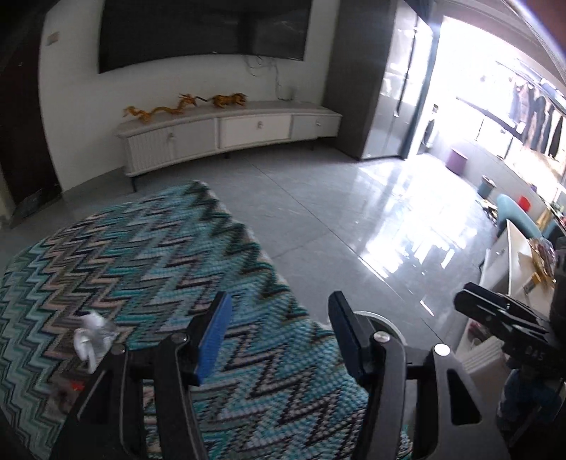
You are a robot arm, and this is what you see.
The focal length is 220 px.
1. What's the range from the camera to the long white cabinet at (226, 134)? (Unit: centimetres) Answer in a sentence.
The range from the camera to the long white cabinet at (226, 134) is 132.1 cm.
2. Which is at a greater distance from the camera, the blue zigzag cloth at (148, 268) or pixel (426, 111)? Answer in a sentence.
For the blue zigzag cloth at (148, 268) versus pixel (426, 111), the deeper object is pixel (426, 111).
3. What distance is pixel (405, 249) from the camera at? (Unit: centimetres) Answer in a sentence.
Pixel (405, 249) is at a depth of 107.9 cm.
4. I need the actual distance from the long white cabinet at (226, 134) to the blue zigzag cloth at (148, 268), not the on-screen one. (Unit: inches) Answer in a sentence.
distance from the long white cabinet at (226, 134) to the blue zigzag cloth at (148, 268) is roughly 51.3 in
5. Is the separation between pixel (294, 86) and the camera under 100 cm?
No
